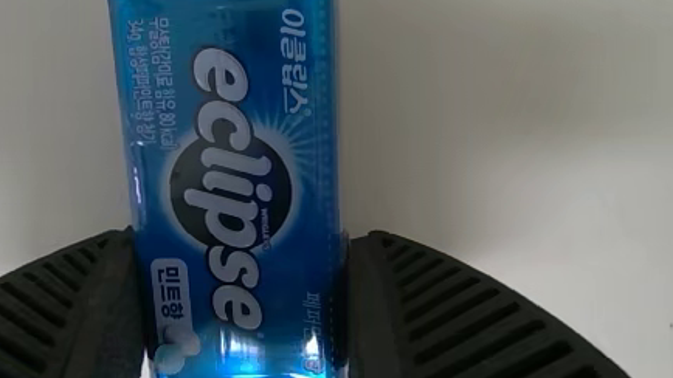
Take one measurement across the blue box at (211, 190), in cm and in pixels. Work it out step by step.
True span: about 3.5 cm
Opposite edges: (131, 195), (337, 184)
Apparent span = sqrt((337 - 131)^2 + (195 - 184)^2) = 206 px
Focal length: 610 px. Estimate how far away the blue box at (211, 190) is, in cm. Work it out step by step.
Depth = focal length * true span / apparent span = 610 * 3.5 / 206 = 10.4 cm
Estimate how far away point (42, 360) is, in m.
0.080
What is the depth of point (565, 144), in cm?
13.8
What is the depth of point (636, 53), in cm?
13.7
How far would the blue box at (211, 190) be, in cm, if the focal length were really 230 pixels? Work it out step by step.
Depth = focal length * true span / apparent span = 230 * 3.5 / 206 = 3.9 cm
